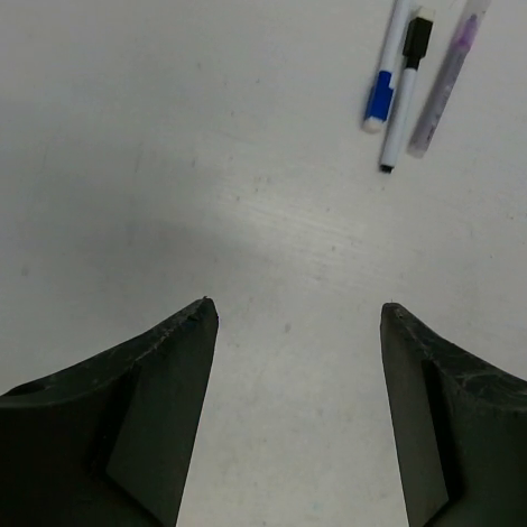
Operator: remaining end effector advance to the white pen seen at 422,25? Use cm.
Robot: 22.8 centimetres
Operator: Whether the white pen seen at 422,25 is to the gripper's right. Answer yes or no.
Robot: yes
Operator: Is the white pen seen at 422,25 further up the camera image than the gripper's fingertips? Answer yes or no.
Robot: yes
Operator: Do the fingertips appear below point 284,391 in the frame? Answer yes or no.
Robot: no
